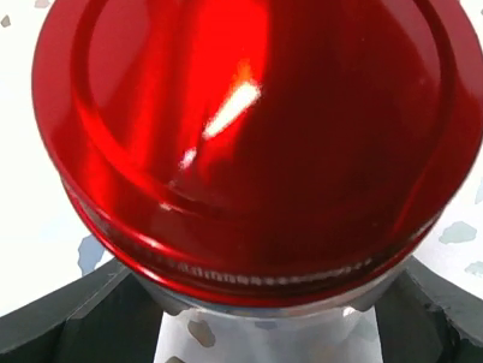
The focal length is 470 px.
Query: Determine whether the red lid is within 4 cm of the end-effector fingertips.
Result: No
